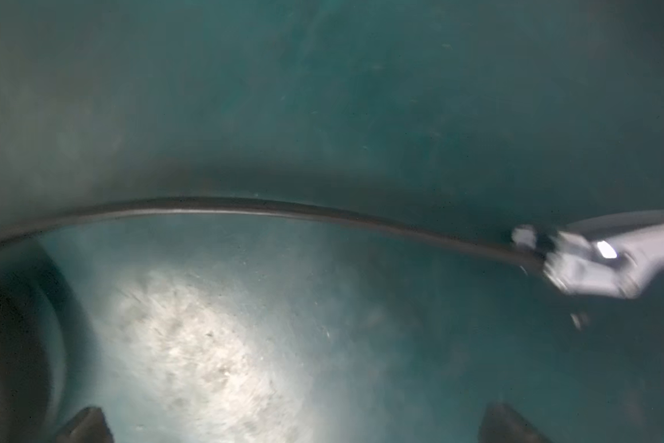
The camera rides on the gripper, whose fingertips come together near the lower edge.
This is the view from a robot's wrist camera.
[request] I need the approach-axis distance from the fingertips to the strap at pixel [203, 207]. (in m)
[reply] 0.124
[request] For the next grasp on the strap at pixel [203, 207], shift left or shift right?
[reply] left
